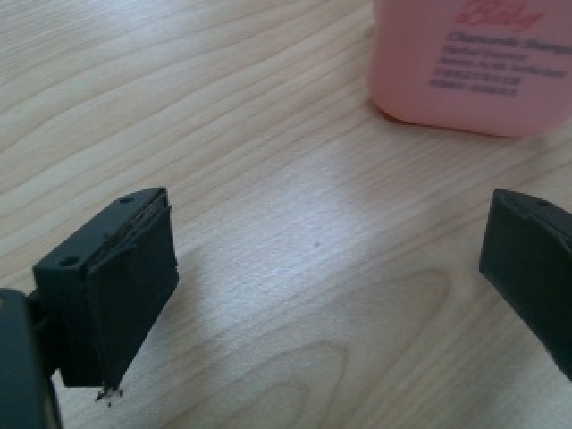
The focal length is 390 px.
Now find how far the point at (403,263) is from the point at (540,383). Measure in centimeters. Use a full sentence.
Answer: The segment joining the point at (540,383) and the point at (403,263) has a length of 4.6 centimetres.
Distance, the point at (235,226) to the point at (247,215)? Measure in centimeters. Use a full sentence.
Answer: The point at (235,226) and the point at (247,215) sit about 0.5 centimetres from each other.
For this image, determine the depth of the point at (465,238). Measure in centimeters. Use a full sentence.
Answer: The range from the camera to the point at (465,238) is 11.5 centimetres.
Given 5.2 centimetres, is the point at (247,215) nearer the camera than that? (yes/no)
Answer: No.
Tell me the distance from the viewpoint to the point at (0,118). Measure in centimeters. Use a full sentence.
Answer: The point at (0,118) has a depth from the camera of 13.6 centimetres.
the camera and the point at (4,161) less than 20 centimetres apart? (yes/no)
Answer: Yes.
Depth reading at the point at (540,383)? Measure in centimeters. Use a full sentence.
Answer: The point at (540,383) sits 9.7 centimetres from the camera.
Find the distance between the point at (235,226) and the camera. Measure in centimeters. Use a full sentence.
Answer: The point at (235,226) lies at roughly 11.8 centimetres from the camera.
